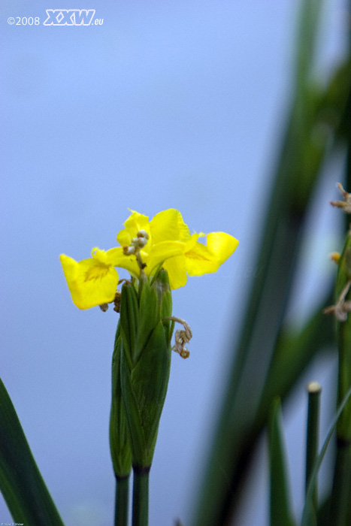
Operator: What's the distance from my viewpoint to pixel 144,265 (m)?
Robot: About 0.401 m
Operator: what depth is the green bud sheath at pixel 144,361 at
In m, please.
Robot: About 0.386 m
Operator: How far would I have to move to get from the drooping yellow petal at pixel 89,281 to the green bud sheath at pixel 144,361 in a straight line (m)?
Robot: About 0.045 m
Operator: Find the depth of the drooping yellow petal at pixel 89,281. In m, please.
Robot: About 0.387 m
